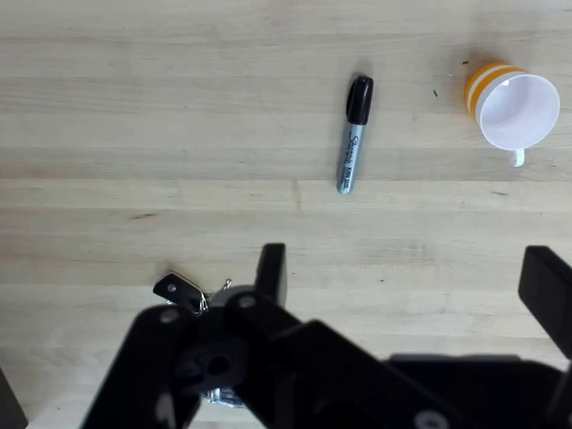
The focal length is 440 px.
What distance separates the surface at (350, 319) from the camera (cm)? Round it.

About 64 cm from the camera.

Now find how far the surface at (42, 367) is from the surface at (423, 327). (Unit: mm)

Roughly 626 mm in a straight line.

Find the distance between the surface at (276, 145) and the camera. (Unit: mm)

It's 528 mm away.

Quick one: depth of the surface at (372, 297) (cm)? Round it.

Looks like 62 cm.

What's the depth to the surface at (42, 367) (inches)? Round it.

Around 30 in.

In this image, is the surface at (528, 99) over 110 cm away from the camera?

No.

